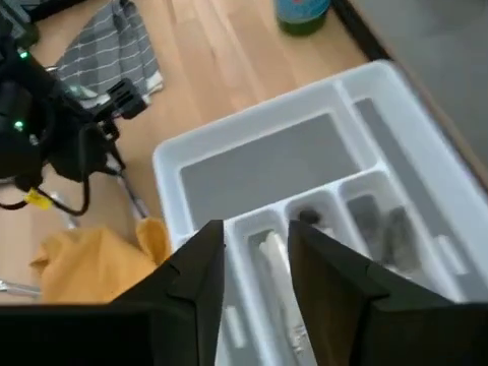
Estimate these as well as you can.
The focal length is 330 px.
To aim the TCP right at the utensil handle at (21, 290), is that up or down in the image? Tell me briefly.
Down.
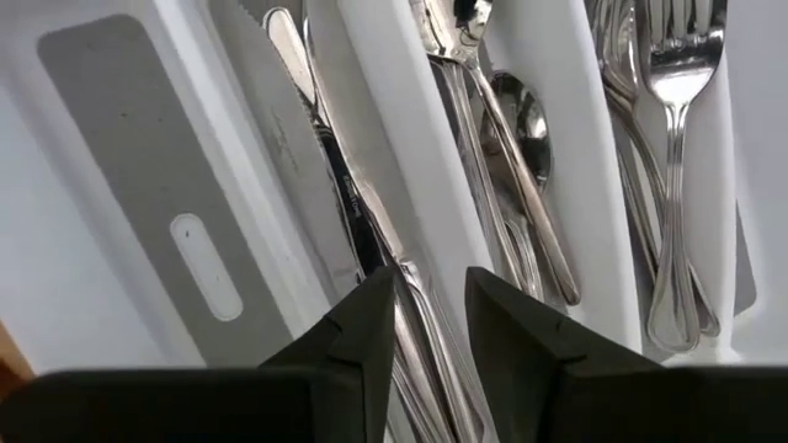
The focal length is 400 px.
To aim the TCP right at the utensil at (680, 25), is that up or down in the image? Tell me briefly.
Up.
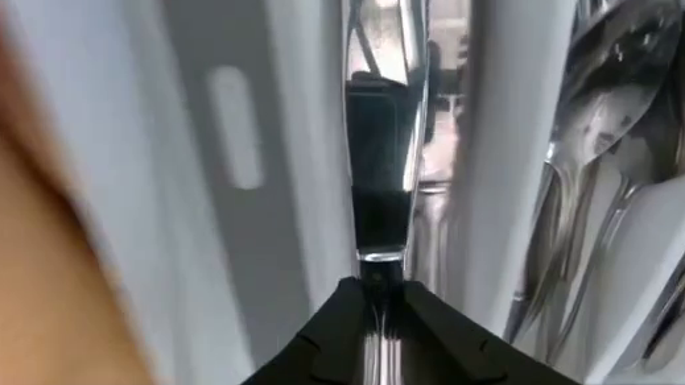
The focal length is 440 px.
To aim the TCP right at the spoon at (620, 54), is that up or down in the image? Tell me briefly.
Up.
